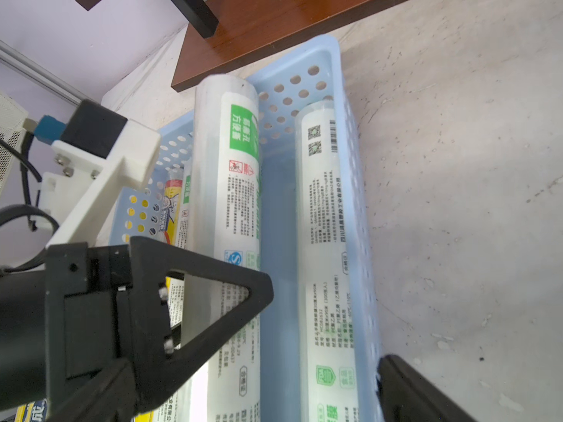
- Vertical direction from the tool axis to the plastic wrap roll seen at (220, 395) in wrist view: down
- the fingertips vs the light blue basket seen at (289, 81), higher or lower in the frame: lower
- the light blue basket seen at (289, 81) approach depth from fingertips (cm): 17.0
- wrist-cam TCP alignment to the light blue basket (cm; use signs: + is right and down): (2.7, -9.1)
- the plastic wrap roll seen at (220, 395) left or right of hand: left
